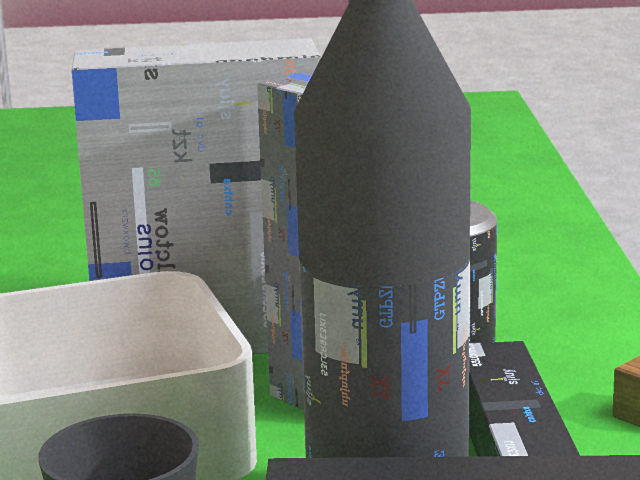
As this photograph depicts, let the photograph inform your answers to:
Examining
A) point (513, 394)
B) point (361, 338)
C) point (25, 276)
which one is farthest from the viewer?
point (25, 276)

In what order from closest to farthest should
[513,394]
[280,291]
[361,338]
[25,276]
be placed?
[361,338] → [513,394] → [280,291] → [25,276]

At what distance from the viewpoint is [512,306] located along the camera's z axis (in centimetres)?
111.0

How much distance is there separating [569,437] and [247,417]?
0.184m

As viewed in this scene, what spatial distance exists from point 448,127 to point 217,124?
11.54 inches

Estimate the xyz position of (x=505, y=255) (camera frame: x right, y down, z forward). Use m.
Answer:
(0.149, 0.012, 1.211)

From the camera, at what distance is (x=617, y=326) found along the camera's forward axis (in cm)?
107.0

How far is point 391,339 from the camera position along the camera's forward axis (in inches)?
29.29

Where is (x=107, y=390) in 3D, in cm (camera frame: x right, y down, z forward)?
(-11.7, 8.3, 82.9)

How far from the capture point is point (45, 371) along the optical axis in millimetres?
986

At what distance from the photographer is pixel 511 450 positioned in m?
0.815

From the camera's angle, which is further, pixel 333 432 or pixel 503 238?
pixel 503 238

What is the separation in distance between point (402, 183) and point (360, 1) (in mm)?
89

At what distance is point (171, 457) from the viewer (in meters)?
0.771

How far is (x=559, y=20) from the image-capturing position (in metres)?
5.051

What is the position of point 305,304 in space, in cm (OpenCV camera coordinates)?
(-0.7, 3.3, 76.8)

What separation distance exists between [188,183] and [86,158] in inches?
2.70

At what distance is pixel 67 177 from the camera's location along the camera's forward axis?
144.2 cm

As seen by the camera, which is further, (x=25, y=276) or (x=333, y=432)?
(x=25, y=276)

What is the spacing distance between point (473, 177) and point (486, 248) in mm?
456

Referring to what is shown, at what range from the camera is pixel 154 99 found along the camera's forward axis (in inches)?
38.27

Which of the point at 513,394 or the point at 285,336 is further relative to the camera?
the point at 285,336

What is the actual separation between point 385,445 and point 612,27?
433.6 centimetres
